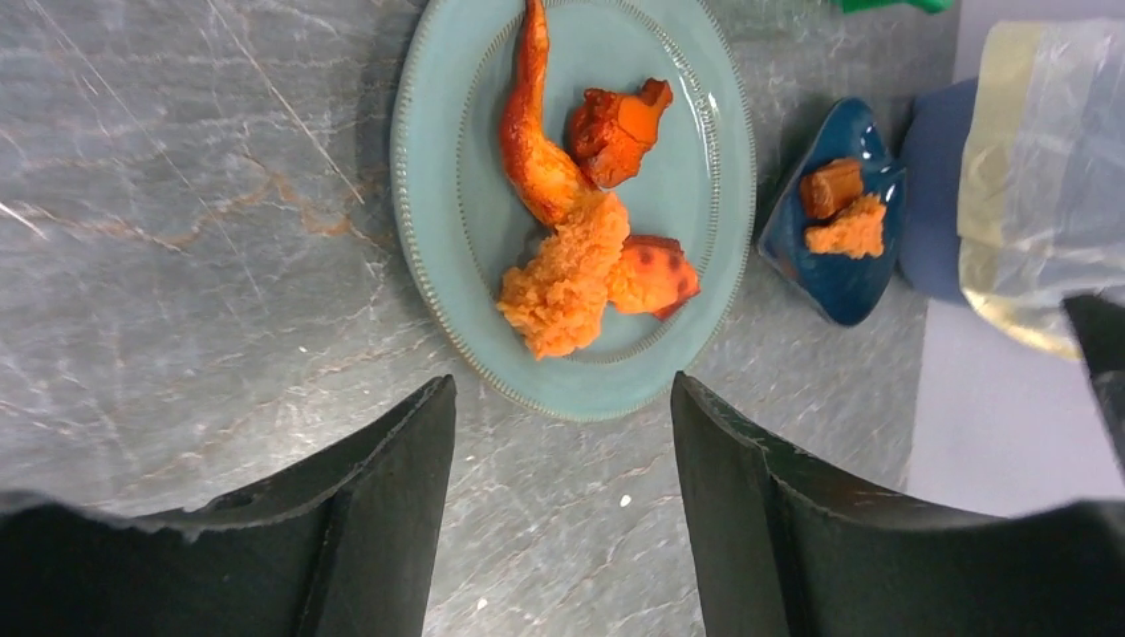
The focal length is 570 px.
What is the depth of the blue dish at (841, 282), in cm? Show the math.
Physical span ≈ 13.0 cm
Edge pixels: (805, 294), (881, 142)
Span in pixels = √((881 − 805)² + (294 − 142)²) = 170 px
Distance from the camera = focal length × physical span ÷ span in pixels = 570 × 13.0 ÷ 170 = 43.6 cm
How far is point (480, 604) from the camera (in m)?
0.267
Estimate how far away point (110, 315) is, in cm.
16.6
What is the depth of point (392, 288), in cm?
22.1
